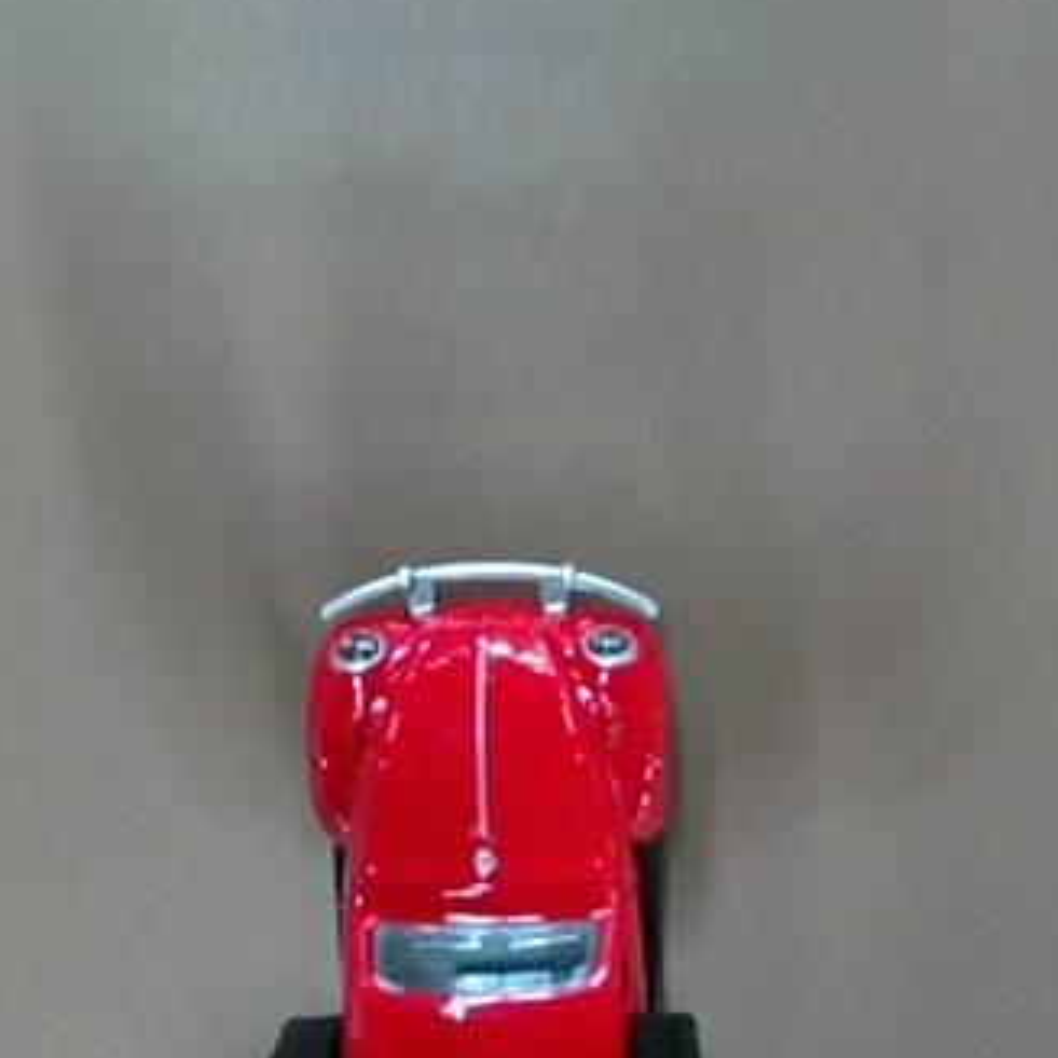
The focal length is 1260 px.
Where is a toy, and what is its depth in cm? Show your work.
Pixel: (483, 726)
Endpoints: (345, 969), (650, 963)
Apparent span = √((650 − 345)² + (969 − 963)²) = 305 px
Real span ≈ 3.5 cm
Distance = focal length × real span ÷ apparent span = 1260 × 3.5 ÷ 305 = 14.5 cm
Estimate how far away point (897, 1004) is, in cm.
17.8
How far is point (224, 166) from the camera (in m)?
0.159
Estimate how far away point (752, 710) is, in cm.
17.1
